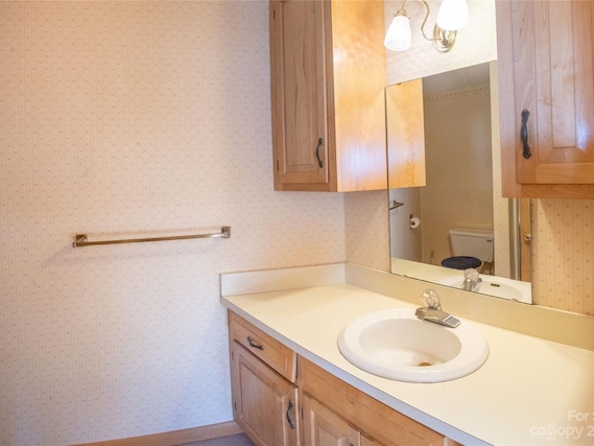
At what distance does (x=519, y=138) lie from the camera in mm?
1049

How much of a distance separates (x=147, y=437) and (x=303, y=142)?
1575 millimetres

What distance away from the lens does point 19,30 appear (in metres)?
1.83

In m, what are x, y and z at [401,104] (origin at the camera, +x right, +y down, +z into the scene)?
(0.44, -0.50, 1.79)

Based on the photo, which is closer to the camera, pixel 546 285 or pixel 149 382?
pixel 546 285

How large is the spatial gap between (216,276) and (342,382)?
1.04m

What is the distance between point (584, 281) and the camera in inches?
49.2

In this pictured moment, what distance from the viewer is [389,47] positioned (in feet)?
5.48

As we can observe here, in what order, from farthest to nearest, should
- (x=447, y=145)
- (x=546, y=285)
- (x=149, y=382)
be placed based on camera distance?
(x=149, y=382) → (x=447, y=145) → (x=546, y=285)

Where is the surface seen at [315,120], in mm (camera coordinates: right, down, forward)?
(77, -423, 1755)

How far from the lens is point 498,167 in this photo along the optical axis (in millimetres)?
1462

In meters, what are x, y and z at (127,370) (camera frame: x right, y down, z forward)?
(-0.80, 0.70, 1.99)

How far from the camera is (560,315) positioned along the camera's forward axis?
129 centimetres

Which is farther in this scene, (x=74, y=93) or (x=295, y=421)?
(x=74, y=93)

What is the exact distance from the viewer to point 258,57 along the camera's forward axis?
84.1 inches

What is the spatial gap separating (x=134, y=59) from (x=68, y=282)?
42.2 inches

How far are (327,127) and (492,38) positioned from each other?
642 millimetres

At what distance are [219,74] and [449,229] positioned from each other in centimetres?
130

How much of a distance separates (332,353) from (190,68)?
4.91 feet

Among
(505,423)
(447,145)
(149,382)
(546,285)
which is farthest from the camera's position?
(149,382)

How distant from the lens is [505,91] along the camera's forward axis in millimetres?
1075

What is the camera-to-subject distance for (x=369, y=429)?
3.75ft
